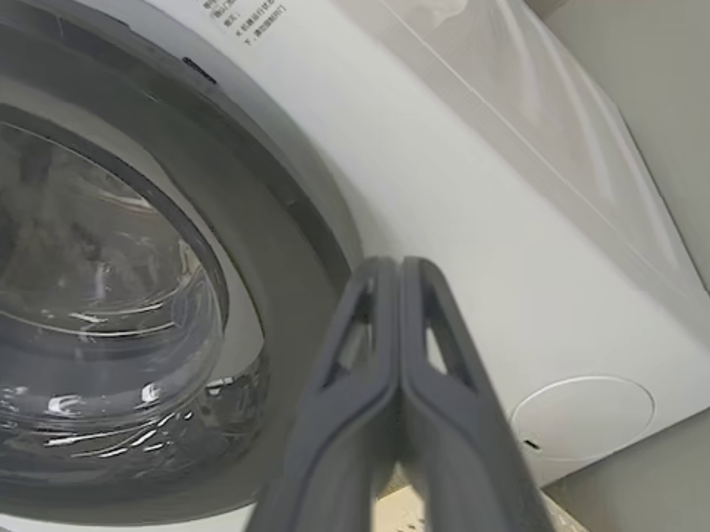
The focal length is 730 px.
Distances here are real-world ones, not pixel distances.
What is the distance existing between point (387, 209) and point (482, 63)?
124 mm

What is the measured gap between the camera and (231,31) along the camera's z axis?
0.337 meters

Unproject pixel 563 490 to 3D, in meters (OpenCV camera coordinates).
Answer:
(0.171, 0.181, 0.607)

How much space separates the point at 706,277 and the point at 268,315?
15.44 inches

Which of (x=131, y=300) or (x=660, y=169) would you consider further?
(x=660, y=169)

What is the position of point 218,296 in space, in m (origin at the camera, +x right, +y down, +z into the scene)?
(-0.080, 0.018, 0.438)

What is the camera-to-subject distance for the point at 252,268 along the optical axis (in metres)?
0.389

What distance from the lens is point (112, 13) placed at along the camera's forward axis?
12.24 inches

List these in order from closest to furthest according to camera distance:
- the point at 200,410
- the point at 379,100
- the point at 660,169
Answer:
the point at 379,100
the point at 200,410
the point at 660,169

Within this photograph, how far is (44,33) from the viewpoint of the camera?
0.984 ft

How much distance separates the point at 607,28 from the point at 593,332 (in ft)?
1.967

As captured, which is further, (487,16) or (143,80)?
(487,16)

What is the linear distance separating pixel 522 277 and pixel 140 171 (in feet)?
0.758

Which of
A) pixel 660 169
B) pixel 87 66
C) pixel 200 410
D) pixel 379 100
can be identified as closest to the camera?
pixel 87 66

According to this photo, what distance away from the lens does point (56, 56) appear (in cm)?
30.8

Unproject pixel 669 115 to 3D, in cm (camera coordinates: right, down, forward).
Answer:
(33.7, -15.9, 73.8)

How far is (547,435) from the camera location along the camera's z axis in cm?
54.4

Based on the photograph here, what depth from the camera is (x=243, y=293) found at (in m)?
0.415

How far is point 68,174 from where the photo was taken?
17.54 inches

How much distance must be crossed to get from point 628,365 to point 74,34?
0.395 m

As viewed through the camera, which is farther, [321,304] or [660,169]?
[660,169]

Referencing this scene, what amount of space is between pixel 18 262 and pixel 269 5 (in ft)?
0.948

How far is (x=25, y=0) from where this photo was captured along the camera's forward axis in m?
0.295
